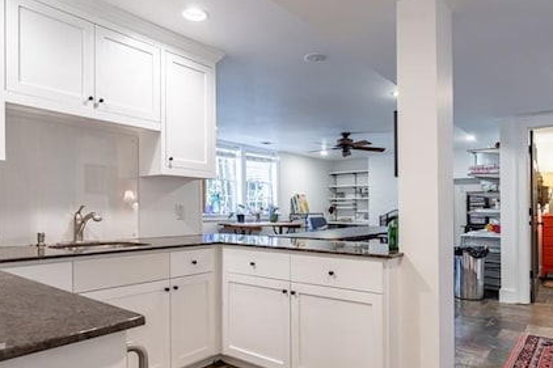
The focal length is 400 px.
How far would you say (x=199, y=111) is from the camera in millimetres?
3121

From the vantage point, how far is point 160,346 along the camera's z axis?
2391 mm

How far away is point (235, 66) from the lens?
3637 mm

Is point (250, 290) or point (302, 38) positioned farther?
point (302, 38)

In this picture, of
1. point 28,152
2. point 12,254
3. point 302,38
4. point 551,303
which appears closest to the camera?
point 12,254

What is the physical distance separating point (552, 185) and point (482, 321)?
3927mm

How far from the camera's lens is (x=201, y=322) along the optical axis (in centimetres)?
266

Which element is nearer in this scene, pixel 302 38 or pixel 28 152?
pixel 28 152

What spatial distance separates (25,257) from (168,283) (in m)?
0.82

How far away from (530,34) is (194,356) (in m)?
3.01

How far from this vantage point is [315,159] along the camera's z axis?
9992mm

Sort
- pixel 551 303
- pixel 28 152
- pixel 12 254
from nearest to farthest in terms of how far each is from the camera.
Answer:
pixel 12 254
pixel 28 152
pixel 551 303

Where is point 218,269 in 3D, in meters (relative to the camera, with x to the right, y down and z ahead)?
(-0.41, 0.61, 2.81)

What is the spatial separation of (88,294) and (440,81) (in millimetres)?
2166

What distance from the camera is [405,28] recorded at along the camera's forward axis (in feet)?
7.08

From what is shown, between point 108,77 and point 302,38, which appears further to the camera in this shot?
point 302,38

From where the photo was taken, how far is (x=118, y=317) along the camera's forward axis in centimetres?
83

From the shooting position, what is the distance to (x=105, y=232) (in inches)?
112

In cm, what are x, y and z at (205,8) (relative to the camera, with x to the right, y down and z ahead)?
(-44, -107, 258)

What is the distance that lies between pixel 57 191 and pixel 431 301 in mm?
2382

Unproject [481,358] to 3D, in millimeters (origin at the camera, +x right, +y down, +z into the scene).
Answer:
(1544, 1313, 2866)

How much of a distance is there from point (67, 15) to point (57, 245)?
4.45 ft

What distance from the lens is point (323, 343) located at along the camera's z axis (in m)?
2.19
